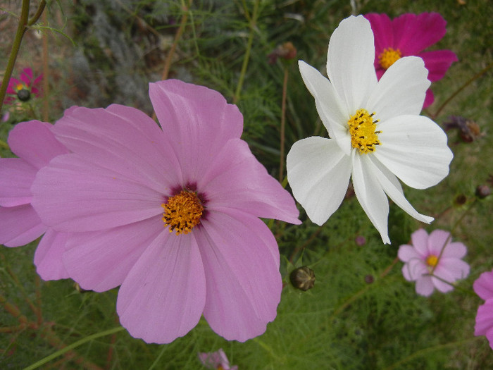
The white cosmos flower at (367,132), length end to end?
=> The longest visible dimension of the white cosmos flower at (367,132) is 70 millimetres.
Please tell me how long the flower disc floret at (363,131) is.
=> The actual length of the flower disc floret at (363,131) is close to 14 millimetres.
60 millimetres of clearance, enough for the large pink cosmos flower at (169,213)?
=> nope
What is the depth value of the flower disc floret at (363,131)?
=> Measured from the camera, the flower disc floret at (363,131) is 177 millimetres away.
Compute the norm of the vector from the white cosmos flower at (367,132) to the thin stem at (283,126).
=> The Euclidean distance from the white cosmos flower at (367,132) to the thin stem at (283,126) measures 64 millimetres.
